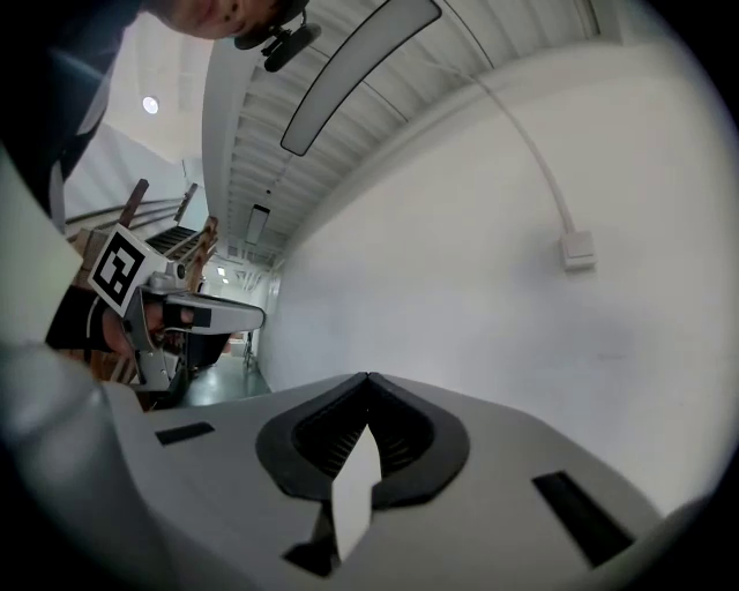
How much deeper does pixel (256, 345) sit in the image than pixel (315, 300)?
1936 millimeters.
what depth is pixel (267, 204) at
2008 millimeters.
Which is at a greater distance from the camera, pixel (342, 270) or pixel (395, 369)?
Pixel (342, 270).
i need the depth for pixel (323, 374)
1057 millimeters.
dist pixel (267, 204) to pixel (256, 345)?
2889 millimeters.
distance pixel (315, 300) and pixel (342, 270)
408 millimeters.
Could you estimate how far pixel (360, 129) is from the camera?
1083 millimeters.
